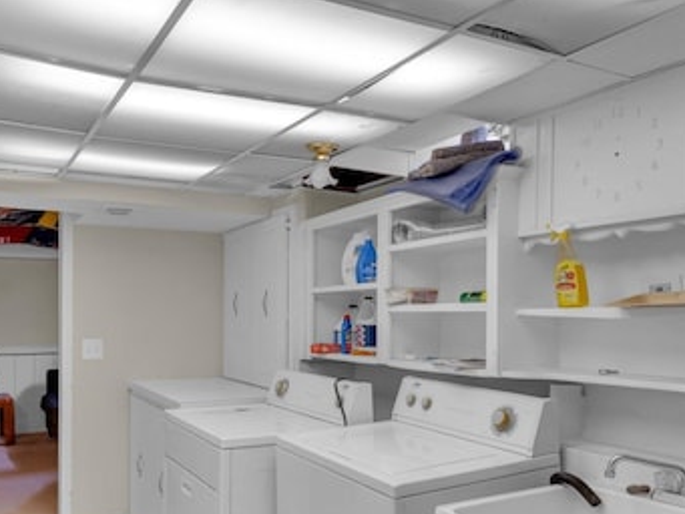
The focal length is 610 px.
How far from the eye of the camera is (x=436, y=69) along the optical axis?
1.99 m

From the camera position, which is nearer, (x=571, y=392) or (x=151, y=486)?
(x=571, y=392)

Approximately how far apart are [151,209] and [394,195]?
150 centimetres

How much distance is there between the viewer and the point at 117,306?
12.8ft

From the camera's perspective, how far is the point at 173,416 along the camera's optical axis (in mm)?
2765

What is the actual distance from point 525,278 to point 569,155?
452 mm

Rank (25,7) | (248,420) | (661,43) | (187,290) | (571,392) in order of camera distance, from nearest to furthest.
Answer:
(25,7), (661,43), (571,392), (248,420), (187,290)

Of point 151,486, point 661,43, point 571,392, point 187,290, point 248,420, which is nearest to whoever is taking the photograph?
point 661,43

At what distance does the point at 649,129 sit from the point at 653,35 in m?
0.35

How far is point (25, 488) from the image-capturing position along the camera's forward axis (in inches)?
178

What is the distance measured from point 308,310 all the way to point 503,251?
126 cm

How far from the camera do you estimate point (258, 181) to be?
3.43 m

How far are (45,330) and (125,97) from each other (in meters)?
5.65

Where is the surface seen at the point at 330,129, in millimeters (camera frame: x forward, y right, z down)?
(2543, -60, -503)

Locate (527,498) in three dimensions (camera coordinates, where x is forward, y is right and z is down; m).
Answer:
(1.80, 0.54, 0.71)

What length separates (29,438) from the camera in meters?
6.39

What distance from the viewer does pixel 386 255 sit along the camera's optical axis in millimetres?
2787

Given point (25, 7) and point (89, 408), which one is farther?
point (89, 408)

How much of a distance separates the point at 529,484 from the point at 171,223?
2711 mm

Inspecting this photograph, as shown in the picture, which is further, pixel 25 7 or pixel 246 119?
pixel 246 119

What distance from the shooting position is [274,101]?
7.19 feet

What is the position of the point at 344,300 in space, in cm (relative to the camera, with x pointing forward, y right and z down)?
(337, 0, 24)

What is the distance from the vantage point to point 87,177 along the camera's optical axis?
3223 millimetres
